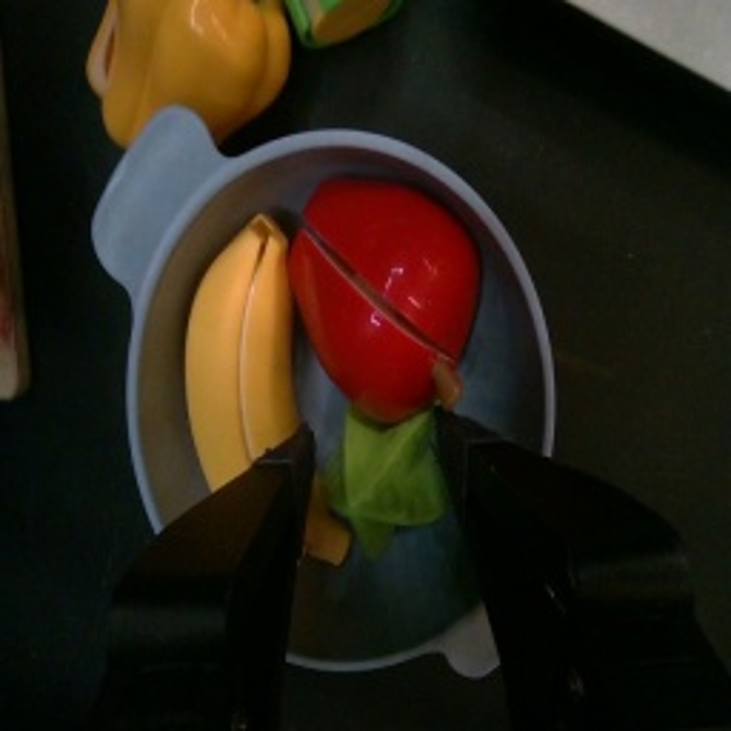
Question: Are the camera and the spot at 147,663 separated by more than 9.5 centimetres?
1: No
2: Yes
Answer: 1

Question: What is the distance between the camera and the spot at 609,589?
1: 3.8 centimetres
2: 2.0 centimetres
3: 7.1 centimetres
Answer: 3

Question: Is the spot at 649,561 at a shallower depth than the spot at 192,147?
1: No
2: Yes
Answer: 2

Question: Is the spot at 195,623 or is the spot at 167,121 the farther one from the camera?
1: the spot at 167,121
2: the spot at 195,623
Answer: 1

